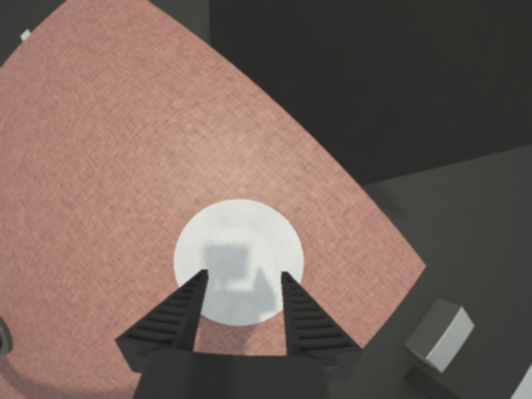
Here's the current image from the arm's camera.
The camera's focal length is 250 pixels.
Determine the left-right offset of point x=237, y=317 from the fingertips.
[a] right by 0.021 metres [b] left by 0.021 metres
b
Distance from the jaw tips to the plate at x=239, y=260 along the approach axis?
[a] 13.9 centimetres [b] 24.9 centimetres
a
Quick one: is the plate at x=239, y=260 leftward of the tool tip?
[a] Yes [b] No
a
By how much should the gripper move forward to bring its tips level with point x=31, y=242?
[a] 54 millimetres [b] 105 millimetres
b
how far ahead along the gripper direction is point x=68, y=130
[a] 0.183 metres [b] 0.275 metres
a
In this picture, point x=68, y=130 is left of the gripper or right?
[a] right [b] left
b
